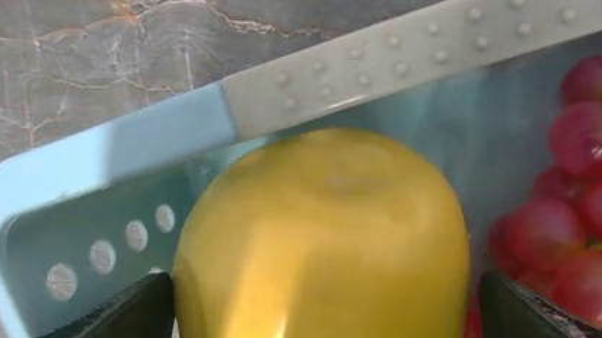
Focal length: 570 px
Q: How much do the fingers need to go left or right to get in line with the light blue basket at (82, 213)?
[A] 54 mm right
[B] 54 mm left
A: [B] 54 mm left
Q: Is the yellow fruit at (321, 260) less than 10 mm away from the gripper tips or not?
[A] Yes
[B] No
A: [B] No
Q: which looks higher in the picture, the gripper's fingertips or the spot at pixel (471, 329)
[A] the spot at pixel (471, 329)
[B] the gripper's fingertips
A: [B] the gripper's fingertips
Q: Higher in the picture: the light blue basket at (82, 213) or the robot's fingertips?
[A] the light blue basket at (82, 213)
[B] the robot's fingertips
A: [A] the light blue basket at (82, 213)
